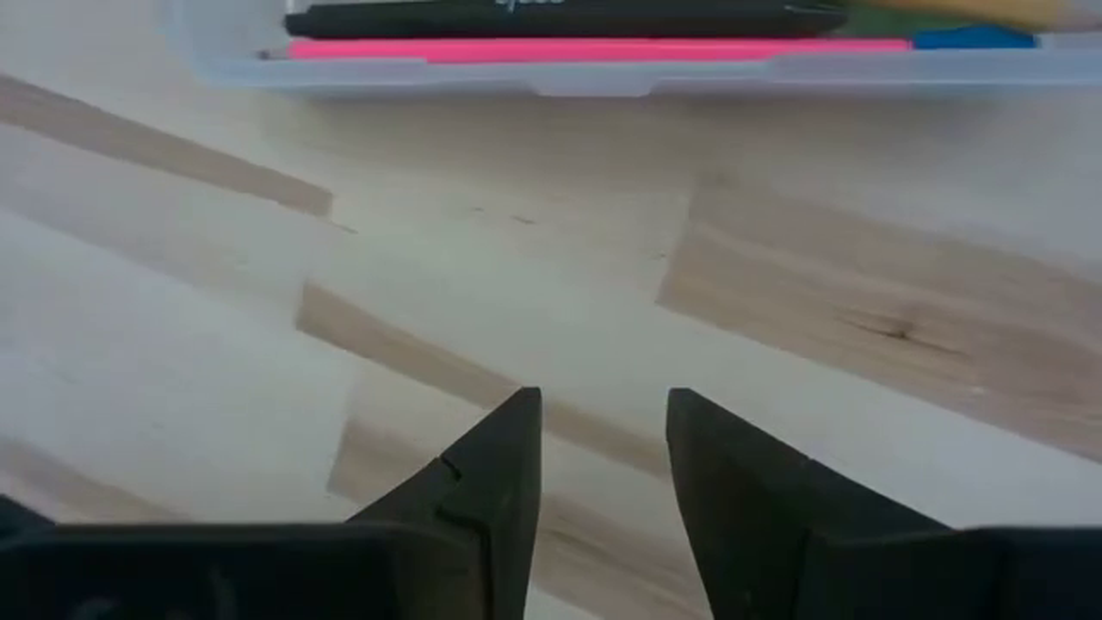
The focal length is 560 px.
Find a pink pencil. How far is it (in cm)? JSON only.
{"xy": [438, 50], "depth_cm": 15.3}
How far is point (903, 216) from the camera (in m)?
0.14
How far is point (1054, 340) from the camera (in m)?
0.13
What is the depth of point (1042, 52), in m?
0.13
